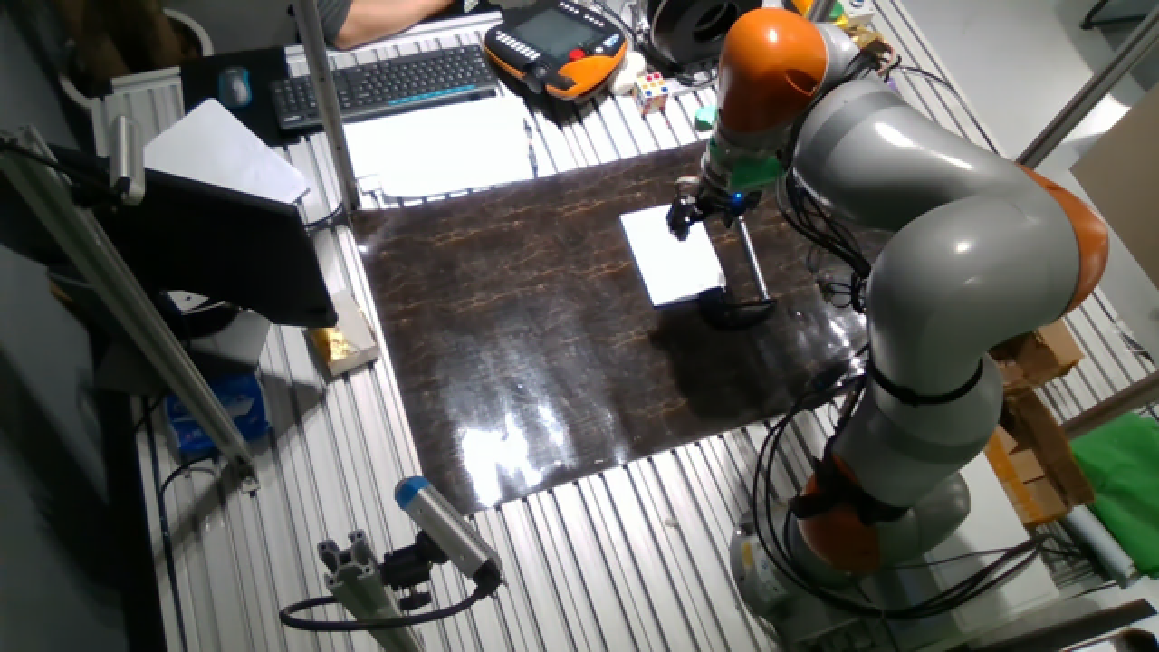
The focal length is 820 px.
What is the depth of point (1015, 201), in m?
0.722
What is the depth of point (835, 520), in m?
0.941
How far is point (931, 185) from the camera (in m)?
0.807
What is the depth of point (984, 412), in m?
0.813
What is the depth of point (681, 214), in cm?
124.3
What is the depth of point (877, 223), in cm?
85.8
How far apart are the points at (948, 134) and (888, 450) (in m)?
0.330
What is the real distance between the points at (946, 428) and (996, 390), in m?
0.061
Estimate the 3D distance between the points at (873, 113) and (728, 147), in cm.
28.3
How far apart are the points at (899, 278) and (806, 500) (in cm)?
35.6
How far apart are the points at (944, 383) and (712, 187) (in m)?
0.521
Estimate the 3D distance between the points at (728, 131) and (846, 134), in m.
0.254
